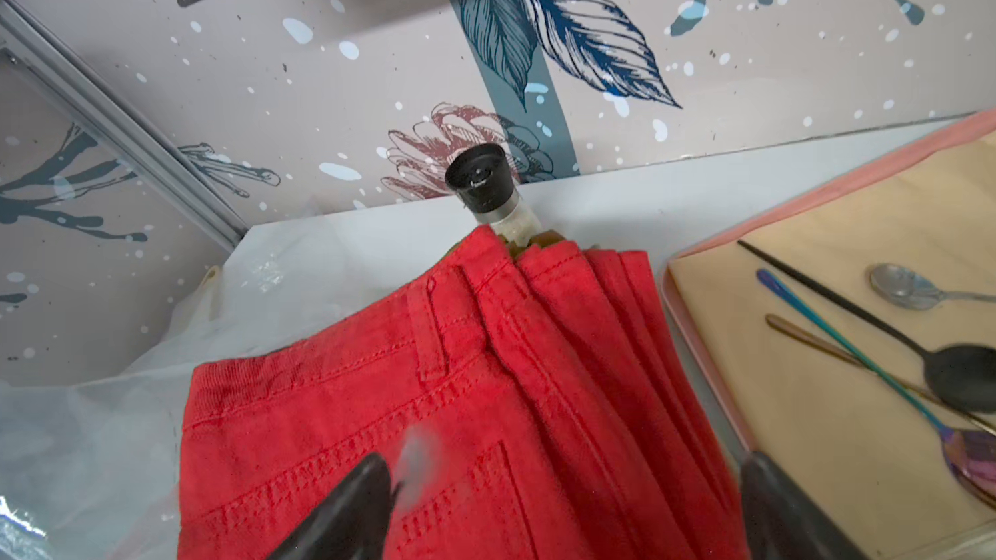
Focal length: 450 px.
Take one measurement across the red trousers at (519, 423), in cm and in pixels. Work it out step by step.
Actual size ≈ 25.4 cm
Edge pixels: (183, 425), (706, 423)
Size in the image = √((706 − 183)² + (425 − 423)²) = 523 px
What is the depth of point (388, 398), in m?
0.216
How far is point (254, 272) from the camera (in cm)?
66.4
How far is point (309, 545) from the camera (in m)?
0.070
